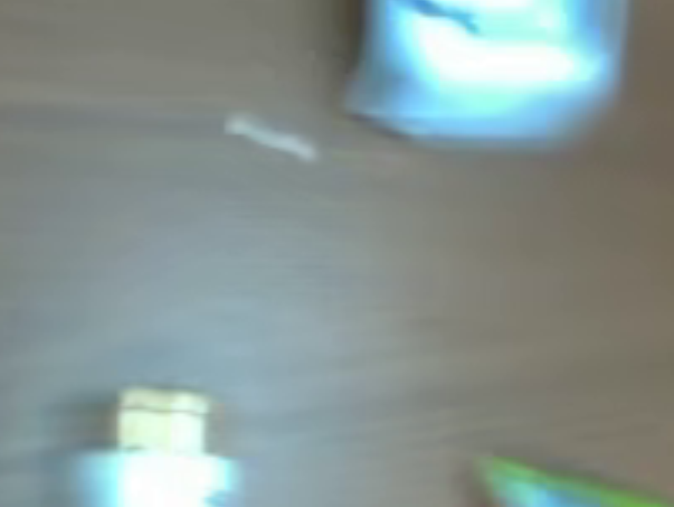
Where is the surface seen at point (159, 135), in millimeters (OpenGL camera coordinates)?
(-78, 51, -489)

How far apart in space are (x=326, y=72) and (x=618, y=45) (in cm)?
16.1

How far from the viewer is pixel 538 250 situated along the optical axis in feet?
1.755

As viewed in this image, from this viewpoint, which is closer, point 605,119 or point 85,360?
point 85,360

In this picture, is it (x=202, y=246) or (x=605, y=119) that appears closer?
(x=202, y=246)

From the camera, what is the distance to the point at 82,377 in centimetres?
45.5

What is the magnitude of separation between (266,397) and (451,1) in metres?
0.186

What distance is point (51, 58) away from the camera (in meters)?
0.482

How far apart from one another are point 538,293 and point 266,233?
137 millimetres

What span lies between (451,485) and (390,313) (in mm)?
83

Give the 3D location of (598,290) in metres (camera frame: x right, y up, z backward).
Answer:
(0.129, -0.019, -0.541)

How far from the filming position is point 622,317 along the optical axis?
54.1cm

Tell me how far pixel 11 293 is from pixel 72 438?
0.214ft

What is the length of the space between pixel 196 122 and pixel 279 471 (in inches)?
6.28

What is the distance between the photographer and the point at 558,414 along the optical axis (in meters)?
0.518

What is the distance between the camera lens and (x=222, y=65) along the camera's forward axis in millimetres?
506

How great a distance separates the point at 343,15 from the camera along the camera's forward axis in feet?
1.739

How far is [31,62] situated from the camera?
479 millimetres

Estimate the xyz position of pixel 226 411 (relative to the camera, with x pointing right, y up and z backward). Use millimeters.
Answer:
(-48, -69, -470)

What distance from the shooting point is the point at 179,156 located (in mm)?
490
